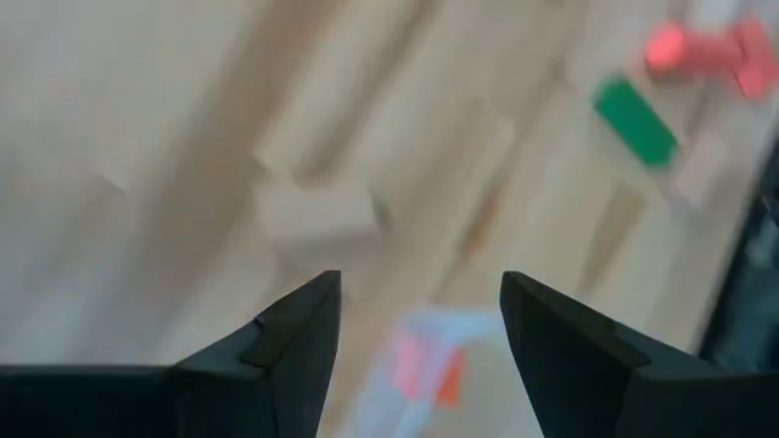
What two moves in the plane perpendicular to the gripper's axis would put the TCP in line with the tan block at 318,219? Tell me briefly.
Move the gripper 5.3 cm left and 2.1 cm down.

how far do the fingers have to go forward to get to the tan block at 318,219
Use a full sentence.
Ignoring sideways offset, the tan block at 318,219 is ahead of the fingertips along the gripper's pointing direction by 11.9 cm.

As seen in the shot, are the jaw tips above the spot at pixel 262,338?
Yes.

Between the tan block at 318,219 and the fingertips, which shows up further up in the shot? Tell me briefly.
In the shot, the tan block at 318,219 appears further up.

